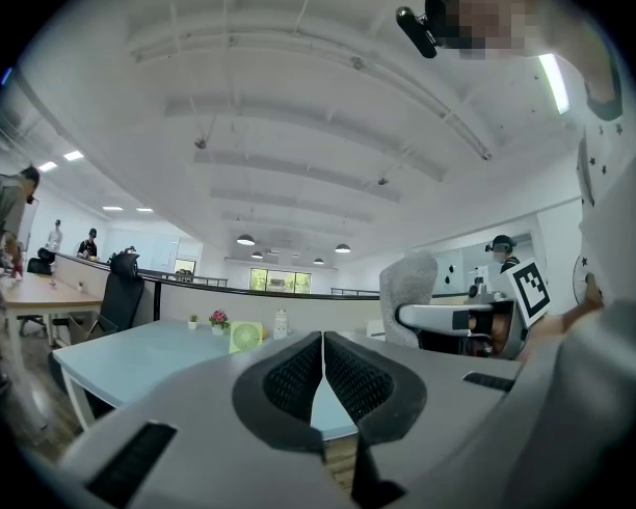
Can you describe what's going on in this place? This is a bright, open office with a white ceiling, hanging lamps and low partitions between the desks. A gripper reaches over a pale table holding small plants and a few other items. Several people are around the room, some of them wearing dark headgear.
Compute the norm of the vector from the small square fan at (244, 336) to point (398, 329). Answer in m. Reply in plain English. It's about 0.63 m.
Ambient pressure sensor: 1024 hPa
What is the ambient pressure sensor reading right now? 1024 hPa
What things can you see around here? I can see desks, office chairs, small potted plants, a green fan, hanging lamps, a black-and-white marker and several people.
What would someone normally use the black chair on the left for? Sitting at a desk
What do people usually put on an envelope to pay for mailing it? A postage stamp
